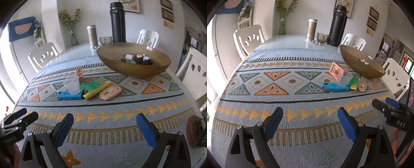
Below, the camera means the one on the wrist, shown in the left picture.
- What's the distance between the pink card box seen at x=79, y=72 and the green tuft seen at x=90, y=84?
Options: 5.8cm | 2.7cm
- 5.8cm
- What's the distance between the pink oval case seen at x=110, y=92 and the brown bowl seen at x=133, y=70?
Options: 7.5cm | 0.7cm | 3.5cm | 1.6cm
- 7.5cm
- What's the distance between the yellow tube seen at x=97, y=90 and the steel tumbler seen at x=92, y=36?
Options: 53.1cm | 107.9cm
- 53.1cm
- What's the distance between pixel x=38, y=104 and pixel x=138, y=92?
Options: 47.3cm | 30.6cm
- 30.6cm
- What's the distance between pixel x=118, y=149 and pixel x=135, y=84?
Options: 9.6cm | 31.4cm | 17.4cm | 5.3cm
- 17.4cm
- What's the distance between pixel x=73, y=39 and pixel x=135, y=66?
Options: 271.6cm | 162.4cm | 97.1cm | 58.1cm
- 97.1cm
